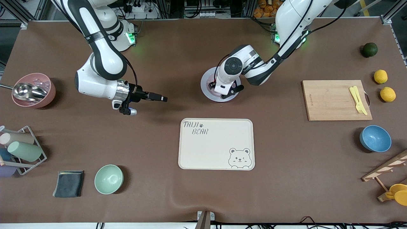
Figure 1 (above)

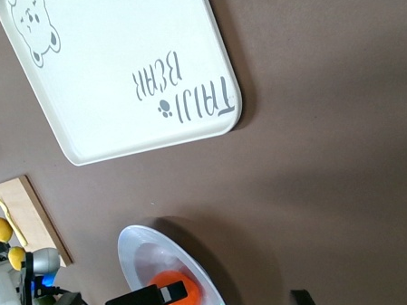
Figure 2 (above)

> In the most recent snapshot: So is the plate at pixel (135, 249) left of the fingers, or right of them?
Pretty sure it's left.
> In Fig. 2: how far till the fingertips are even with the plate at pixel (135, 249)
Something like 326 millimetres.
